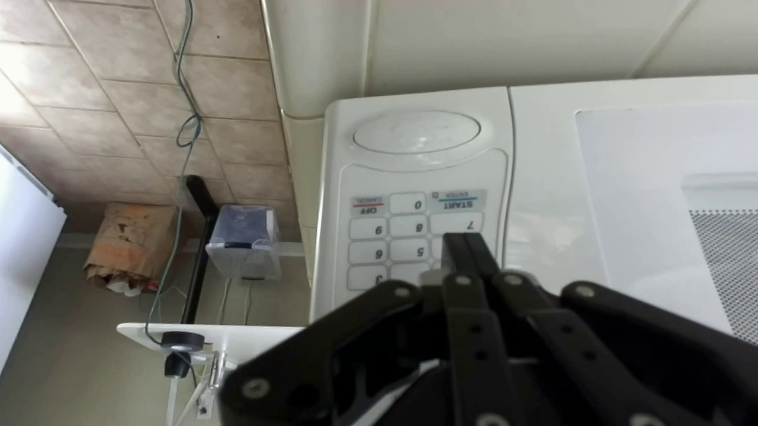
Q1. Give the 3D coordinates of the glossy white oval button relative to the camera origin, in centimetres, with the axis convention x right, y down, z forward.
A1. (1.6, -4.2, 21.9)

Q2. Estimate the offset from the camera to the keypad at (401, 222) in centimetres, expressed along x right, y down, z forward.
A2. (0.9, 0.4, 19.9)

